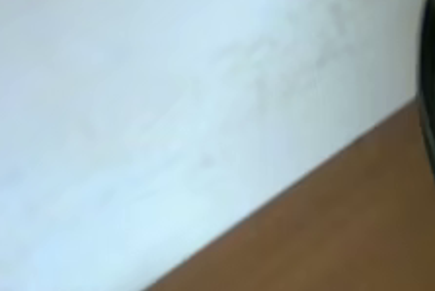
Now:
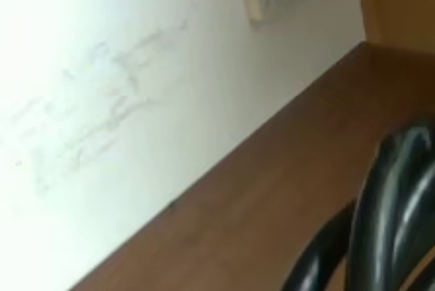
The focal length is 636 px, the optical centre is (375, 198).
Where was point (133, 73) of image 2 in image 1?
[341, 20]
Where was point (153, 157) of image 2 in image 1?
[348, 95]
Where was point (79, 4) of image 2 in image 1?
out of view
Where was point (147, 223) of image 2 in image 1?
[336, 153]
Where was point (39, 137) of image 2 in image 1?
[265, 68]
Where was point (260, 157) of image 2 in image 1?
out of view
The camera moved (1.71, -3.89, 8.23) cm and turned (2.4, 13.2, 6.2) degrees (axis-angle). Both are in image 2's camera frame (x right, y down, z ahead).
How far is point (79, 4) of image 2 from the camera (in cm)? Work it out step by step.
In image 1: out of view, so can't triangulate
Estimated depth ~ 59.7 cm
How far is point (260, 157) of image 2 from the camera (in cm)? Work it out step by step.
In image 1: out of view, so can't triangulate
Estimated depth ~ 81.8 cm
